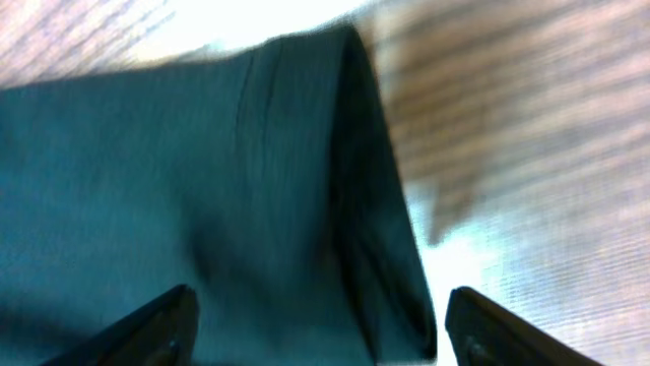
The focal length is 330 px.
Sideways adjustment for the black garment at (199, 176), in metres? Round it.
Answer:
Left: 0.04 m
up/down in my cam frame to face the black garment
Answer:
Up
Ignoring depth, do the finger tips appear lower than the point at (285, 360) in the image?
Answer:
No
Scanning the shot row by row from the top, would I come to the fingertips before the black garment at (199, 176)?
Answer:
No
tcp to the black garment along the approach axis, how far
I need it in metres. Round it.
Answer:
0.02 m
